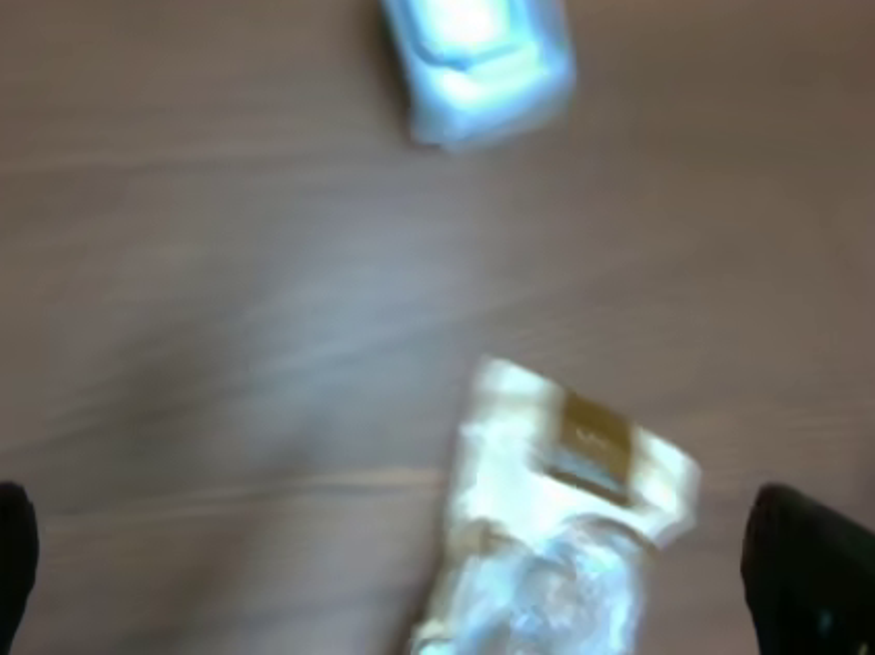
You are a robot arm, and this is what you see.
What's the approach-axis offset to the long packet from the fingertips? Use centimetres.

27.2 centimeters.

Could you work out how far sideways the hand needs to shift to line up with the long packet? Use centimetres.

Right 12.8 centimeters.

